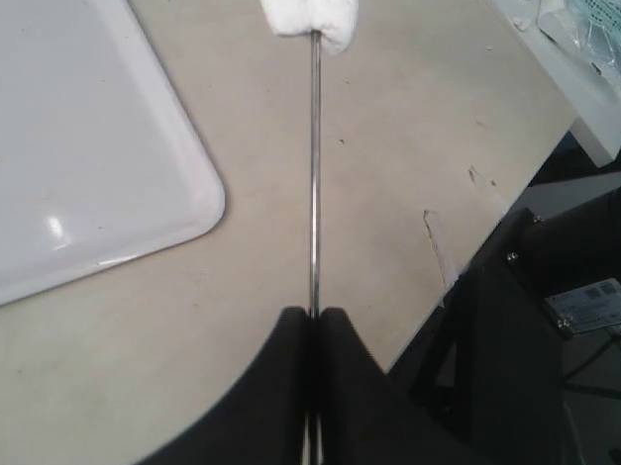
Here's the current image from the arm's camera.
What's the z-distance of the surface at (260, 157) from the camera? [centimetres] ~34.5 centimetres
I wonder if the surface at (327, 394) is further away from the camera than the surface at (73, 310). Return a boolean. false
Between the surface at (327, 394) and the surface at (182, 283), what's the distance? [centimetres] ~20.0 centimetres
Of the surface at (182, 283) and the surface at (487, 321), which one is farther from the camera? the surface at (487, 321)
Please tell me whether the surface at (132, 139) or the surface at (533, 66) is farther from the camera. the surface at (533, 66)
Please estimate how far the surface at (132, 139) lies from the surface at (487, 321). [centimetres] ~29.4 centimetres
